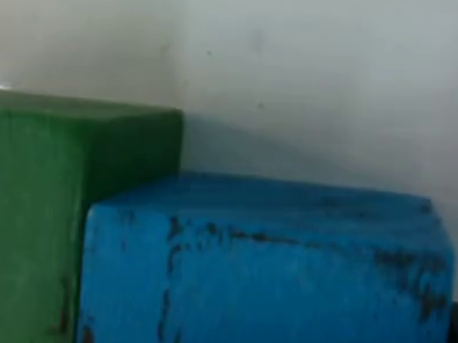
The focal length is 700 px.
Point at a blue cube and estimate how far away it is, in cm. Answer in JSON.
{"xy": [244, 299], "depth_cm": 9.2}
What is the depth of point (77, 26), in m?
0.150
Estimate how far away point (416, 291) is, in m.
0.087
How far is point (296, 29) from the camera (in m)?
0.138
